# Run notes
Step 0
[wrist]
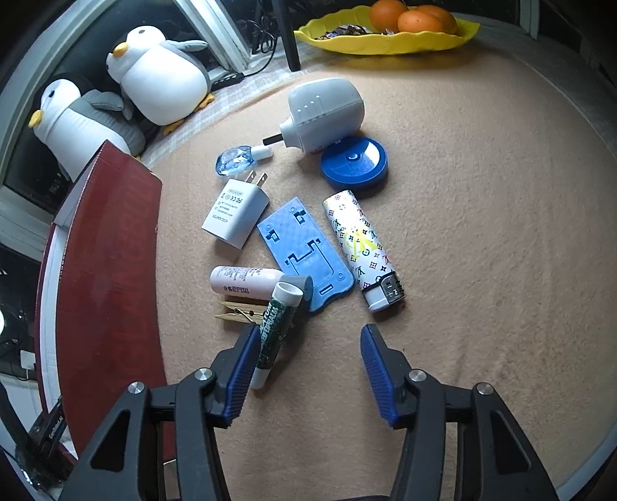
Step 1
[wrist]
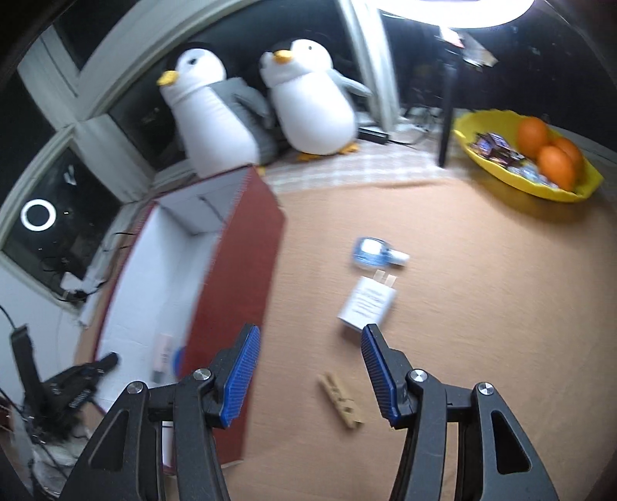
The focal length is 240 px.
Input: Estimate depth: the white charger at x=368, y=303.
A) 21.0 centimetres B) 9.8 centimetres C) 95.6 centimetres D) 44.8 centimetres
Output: A) 21.0 centimetres
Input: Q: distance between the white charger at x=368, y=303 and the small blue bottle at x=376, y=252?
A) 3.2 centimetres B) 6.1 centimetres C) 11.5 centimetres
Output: B) 6.1 centimetres
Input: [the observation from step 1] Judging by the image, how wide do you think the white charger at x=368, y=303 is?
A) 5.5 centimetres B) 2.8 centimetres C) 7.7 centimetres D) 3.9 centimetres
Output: D) 3.9 centimetres
